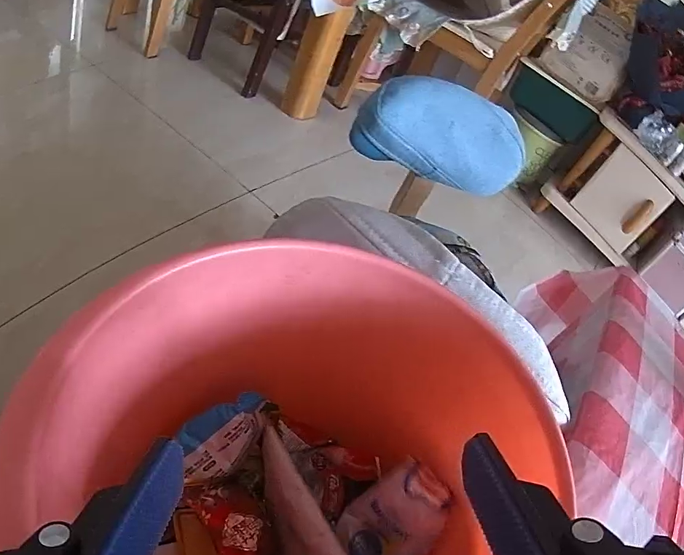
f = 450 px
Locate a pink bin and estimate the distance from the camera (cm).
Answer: <150, 355>, 17.7 cm
